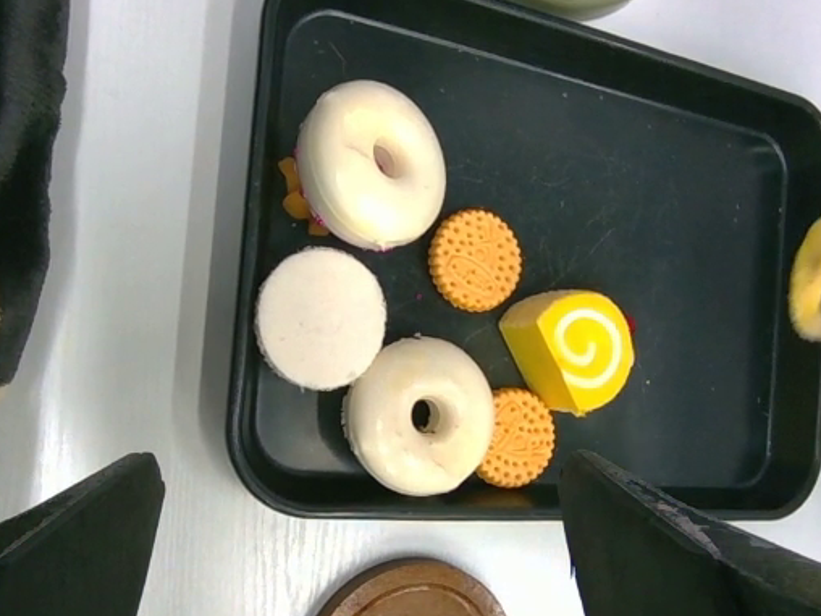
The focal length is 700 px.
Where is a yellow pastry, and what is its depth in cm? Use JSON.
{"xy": [564, 327], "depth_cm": 32.2}
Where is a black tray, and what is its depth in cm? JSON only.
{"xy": [655, 165], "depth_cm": 38.5}
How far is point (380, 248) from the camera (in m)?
0.29
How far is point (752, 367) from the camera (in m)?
0.41
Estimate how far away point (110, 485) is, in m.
0.12
